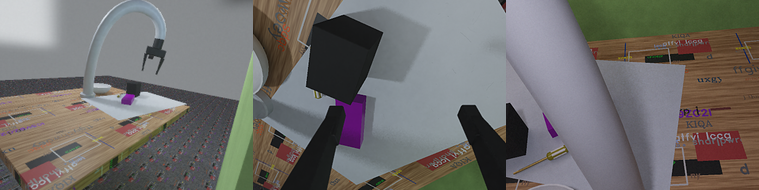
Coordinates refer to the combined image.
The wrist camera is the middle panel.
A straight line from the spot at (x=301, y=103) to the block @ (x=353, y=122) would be 13.8cm long.
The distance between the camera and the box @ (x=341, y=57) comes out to 19.1cm.
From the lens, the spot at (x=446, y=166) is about 40.0cm away.
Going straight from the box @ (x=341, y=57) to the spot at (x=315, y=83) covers 5.8cm.
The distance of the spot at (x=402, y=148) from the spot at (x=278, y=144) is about 37.3cm.
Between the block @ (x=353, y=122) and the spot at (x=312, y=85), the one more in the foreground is the spot at (x=312, y=85).
